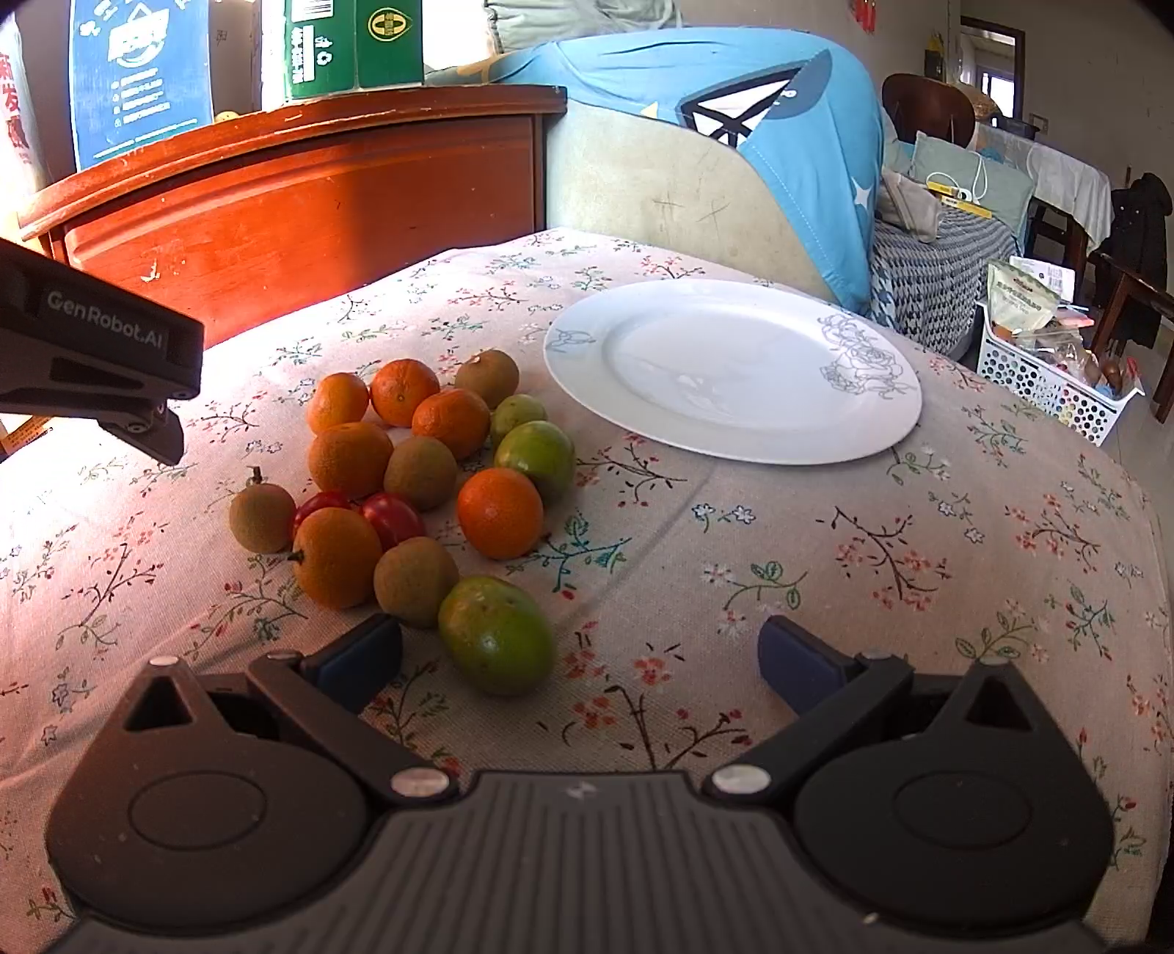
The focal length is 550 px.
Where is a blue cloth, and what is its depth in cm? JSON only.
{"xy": [792, 100], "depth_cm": 29.7}
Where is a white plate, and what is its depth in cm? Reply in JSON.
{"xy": [719, 369], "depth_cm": 27.8}
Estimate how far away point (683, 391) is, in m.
0.259
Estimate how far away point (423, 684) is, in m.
0.143
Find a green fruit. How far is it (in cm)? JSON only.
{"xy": [495, 630], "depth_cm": 13.2}
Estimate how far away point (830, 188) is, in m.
0.317
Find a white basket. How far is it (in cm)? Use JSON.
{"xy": [1037, 382], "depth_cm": 83.2}
